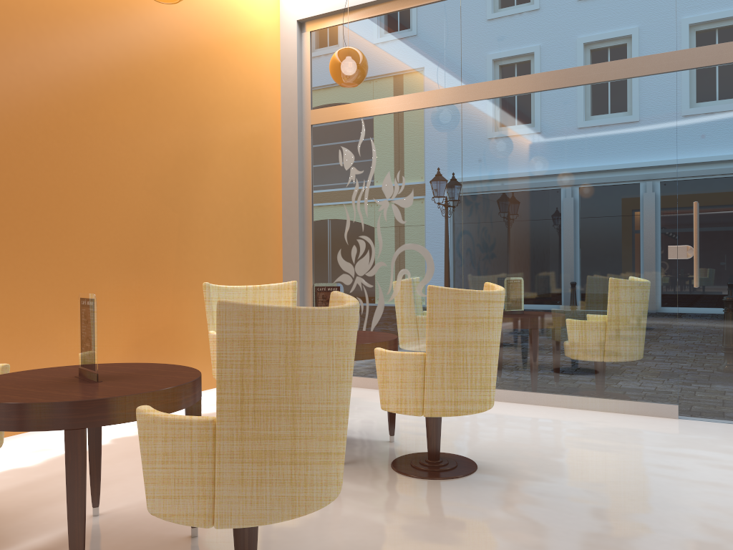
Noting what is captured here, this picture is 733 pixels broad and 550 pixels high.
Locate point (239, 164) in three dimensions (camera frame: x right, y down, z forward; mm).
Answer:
(-1138, -991, 5686)

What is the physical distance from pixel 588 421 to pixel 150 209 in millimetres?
3578

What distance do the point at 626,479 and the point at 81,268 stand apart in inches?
142

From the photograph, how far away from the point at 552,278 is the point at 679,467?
1.86 meters

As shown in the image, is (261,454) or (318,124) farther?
(318,124)

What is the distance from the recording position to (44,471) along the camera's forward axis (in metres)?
3.50

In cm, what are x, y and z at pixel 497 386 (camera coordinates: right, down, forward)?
(108, 92, 524)

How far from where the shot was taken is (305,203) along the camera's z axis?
6174 mm

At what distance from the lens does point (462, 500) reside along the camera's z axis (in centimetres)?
301

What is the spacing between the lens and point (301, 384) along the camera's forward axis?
1870mm

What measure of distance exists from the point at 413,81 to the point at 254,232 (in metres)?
1.97

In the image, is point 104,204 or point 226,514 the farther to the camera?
point 104,204

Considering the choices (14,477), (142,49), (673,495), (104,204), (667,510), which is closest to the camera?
(667,510)

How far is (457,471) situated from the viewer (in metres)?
3.40

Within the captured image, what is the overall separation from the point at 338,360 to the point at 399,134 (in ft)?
13.1

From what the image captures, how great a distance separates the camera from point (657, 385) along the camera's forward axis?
4.64 meters

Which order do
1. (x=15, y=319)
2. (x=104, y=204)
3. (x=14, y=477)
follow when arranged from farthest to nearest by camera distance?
1. (x=104, y=204)
2. (x=15, y=319)
3. (x=14, y=477)

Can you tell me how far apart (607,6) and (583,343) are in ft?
8.39

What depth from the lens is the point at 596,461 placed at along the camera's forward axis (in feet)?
11.8

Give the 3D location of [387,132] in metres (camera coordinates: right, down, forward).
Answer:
(0.19, -1.28, 5.73)

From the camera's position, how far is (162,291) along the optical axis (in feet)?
16.1

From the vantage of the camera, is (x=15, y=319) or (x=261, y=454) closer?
(x=261, y=454)

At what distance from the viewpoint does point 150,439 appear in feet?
6.23
